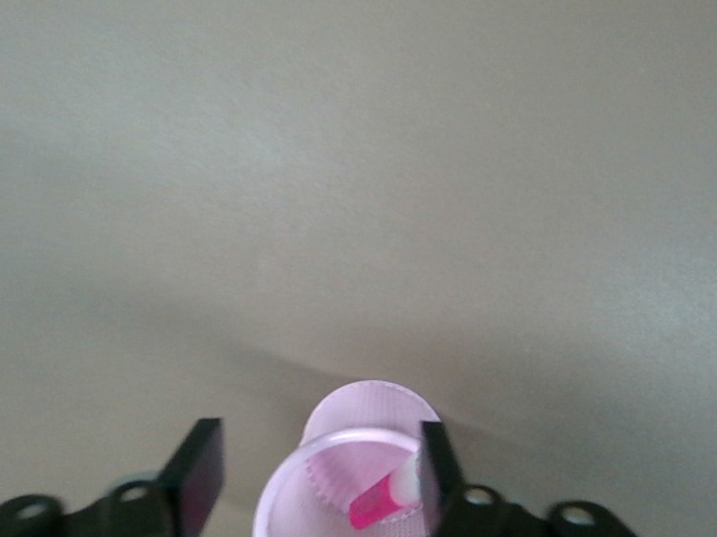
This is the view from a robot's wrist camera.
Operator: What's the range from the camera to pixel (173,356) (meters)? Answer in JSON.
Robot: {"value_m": 0.299}
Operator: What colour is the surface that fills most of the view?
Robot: The surface is a greyish beige.
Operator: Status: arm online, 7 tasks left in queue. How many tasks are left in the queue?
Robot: 7 tasks
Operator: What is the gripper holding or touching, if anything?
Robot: It may be touching the pink container
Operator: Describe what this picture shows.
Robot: A black two-fingered gripper is over a plain, slightly shiny surface, with a light pink container holding a pink and white object near its right finger.
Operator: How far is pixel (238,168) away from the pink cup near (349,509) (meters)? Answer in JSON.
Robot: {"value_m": 0.190}
